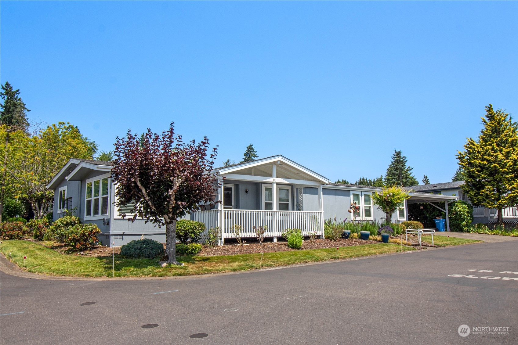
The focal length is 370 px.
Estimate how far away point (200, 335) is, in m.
5.078
